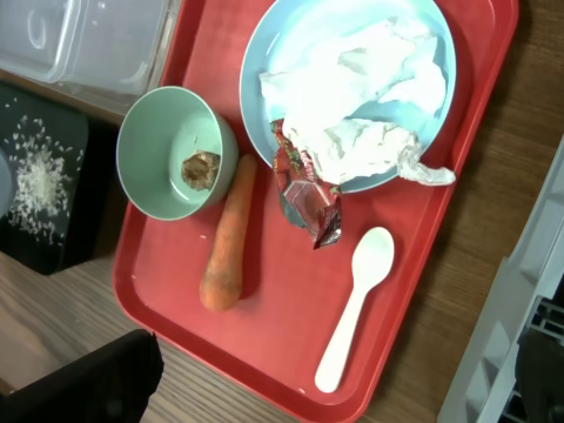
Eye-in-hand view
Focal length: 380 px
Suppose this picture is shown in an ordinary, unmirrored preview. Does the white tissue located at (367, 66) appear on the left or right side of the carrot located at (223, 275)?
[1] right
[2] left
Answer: [1] right
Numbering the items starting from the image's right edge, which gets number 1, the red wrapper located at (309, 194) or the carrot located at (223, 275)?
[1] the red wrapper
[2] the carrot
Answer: [1] the red wrapper
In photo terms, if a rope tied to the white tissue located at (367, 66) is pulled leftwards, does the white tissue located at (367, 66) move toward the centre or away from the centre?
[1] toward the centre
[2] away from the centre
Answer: [1] toward the centre
